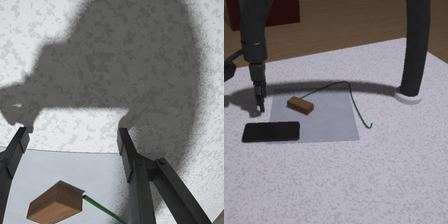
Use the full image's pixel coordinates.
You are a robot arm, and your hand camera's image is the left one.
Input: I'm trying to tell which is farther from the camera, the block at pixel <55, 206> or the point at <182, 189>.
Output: the block at pixel <55, 206>
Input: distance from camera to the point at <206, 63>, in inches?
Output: around 4.5 in
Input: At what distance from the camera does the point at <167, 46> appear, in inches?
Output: around 4.1 in
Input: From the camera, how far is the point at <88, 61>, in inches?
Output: around 4.0 in
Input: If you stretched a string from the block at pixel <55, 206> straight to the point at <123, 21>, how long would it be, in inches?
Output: around 6.8 in
